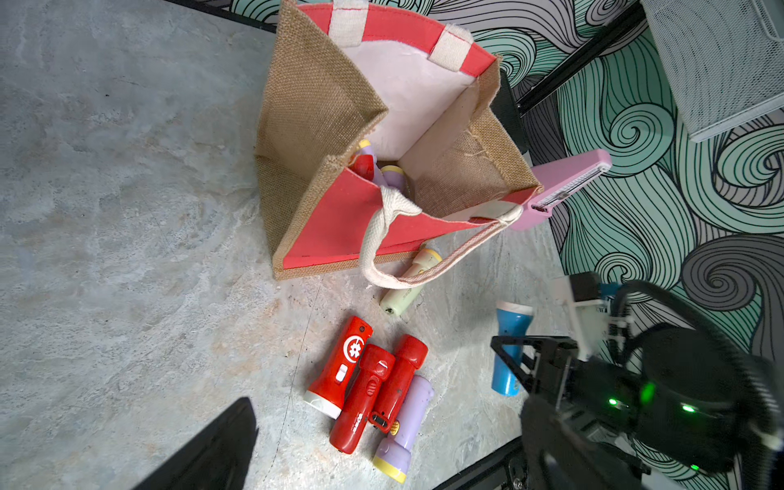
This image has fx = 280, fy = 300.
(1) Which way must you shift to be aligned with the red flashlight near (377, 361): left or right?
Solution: left
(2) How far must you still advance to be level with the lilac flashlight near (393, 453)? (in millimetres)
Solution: 139 millimetres
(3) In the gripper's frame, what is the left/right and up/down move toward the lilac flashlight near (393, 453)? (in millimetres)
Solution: 9 millimetres to the right; 284 millimetres down
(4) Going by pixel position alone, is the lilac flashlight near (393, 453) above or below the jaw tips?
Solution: below
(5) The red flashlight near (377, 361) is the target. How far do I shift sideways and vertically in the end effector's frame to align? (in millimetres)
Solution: 12 millimetres to the left; 201 millimetres down
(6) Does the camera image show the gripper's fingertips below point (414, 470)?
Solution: no
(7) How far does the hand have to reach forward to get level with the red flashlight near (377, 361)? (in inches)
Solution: 7.9 inches
